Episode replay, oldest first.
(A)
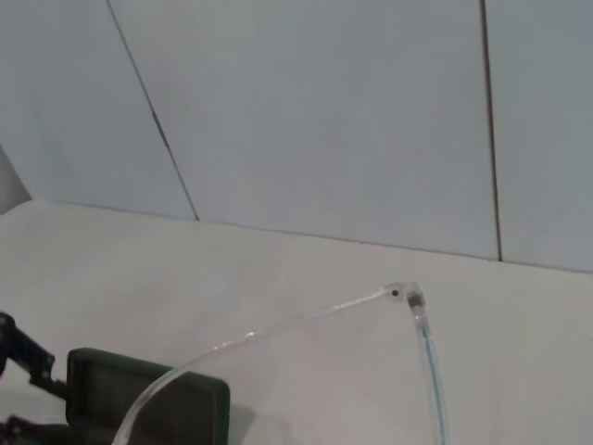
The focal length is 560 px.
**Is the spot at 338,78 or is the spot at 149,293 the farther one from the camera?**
The spot at 149,293.

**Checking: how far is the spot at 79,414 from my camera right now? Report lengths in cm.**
Approximately 48.7 cm.

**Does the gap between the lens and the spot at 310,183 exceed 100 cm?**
No.

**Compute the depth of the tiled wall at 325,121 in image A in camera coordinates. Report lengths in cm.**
Approximately 56.1 cm.

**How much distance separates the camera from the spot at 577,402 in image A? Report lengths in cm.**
Approximately 42.0 cm.

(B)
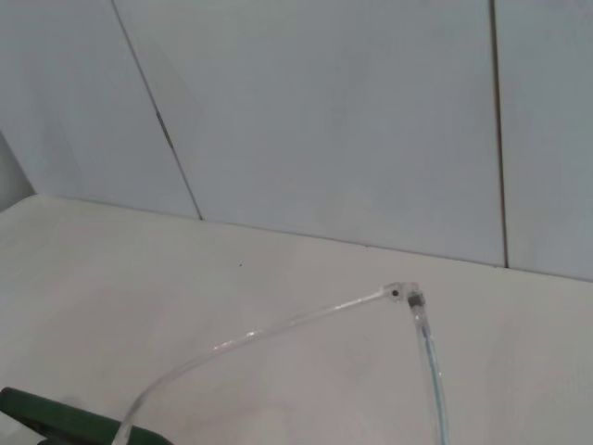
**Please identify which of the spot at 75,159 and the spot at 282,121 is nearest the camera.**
The spot at 282,121.

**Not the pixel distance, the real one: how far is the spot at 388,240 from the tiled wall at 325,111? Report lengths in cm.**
Approximately 16.7 cm.

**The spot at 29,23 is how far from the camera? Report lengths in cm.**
Approximately 68.1 cm.

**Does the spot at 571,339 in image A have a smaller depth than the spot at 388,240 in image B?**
Yes.

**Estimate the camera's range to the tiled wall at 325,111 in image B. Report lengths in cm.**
Approximately 54.4 cm.

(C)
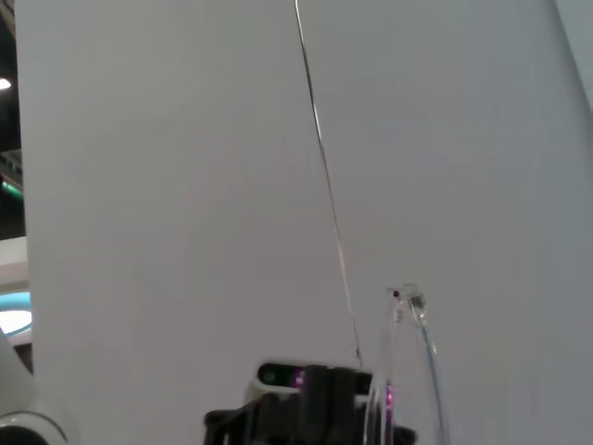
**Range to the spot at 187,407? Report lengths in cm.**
Approximately 68.0 cm.

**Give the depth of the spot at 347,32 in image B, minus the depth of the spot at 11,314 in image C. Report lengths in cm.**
-208.7 cm.

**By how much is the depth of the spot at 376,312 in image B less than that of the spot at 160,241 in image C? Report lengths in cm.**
19.1 cm.

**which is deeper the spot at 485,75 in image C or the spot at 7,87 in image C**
The spot at 7,87 in image C.

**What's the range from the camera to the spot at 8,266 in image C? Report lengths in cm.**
Approximately 285.1 cm.

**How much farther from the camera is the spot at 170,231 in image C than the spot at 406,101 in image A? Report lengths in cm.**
24.0 cm.

